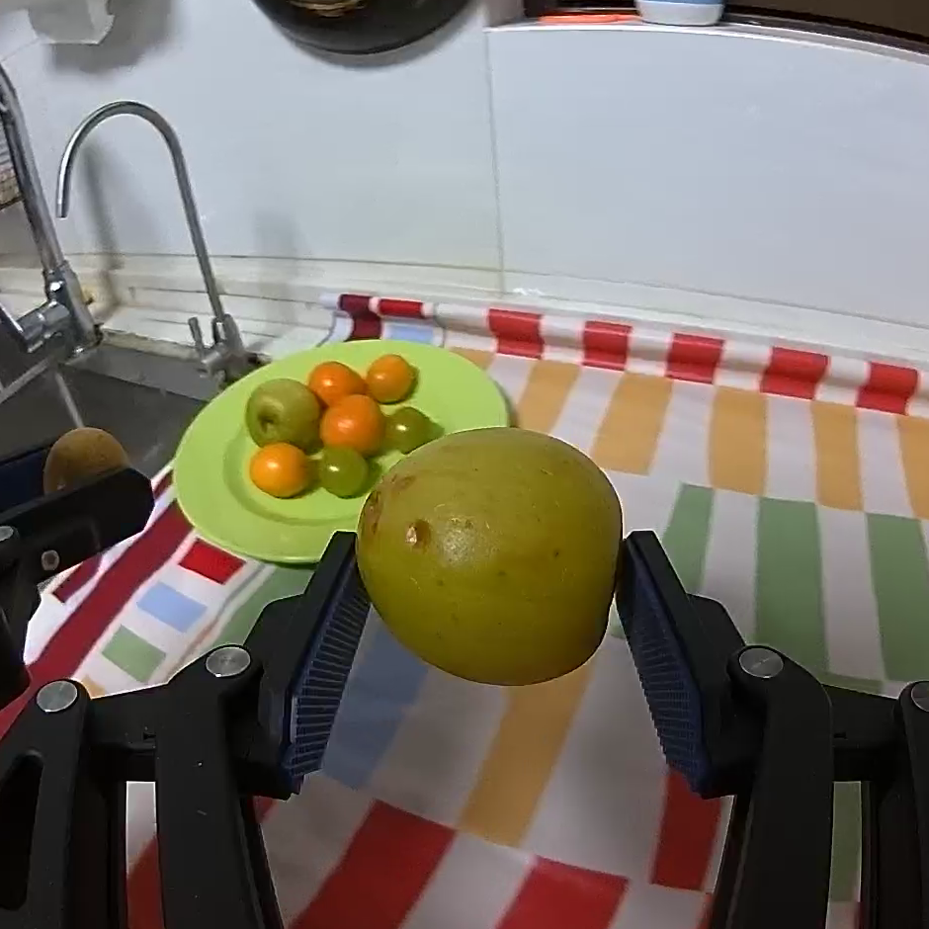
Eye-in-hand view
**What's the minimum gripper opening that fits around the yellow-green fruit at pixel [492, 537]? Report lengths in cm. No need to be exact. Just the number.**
4

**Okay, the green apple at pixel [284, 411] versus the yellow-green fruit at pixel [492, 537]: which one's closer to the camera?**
yellow-green fruit

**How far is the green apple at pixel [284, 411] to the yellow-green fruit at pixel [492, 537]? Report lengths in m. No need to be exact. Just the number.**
0.30

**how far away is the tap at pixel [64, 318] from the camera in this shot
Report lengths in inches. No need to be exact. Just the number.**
22

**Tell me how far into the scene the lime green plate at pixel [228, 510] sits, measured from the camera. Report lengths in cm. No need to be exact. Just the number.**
33

